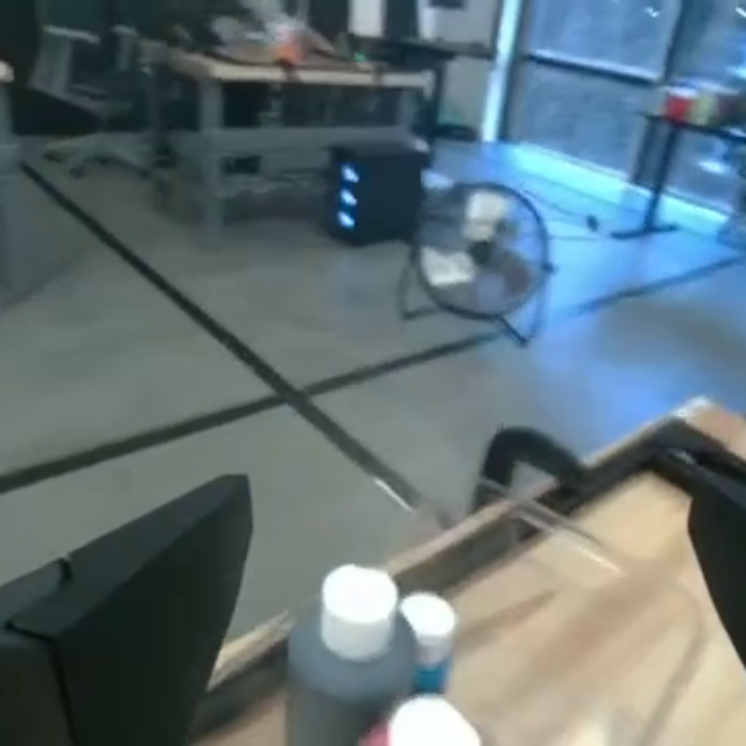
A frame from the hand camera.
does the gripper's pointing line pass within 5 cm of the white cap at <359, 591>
No.
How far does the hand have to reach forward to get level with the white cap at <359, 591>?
Roughly 10.7 cm.
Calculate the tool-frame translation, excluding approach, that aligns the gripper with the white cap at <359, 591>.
3.4 cm left and 10.1 cm down.
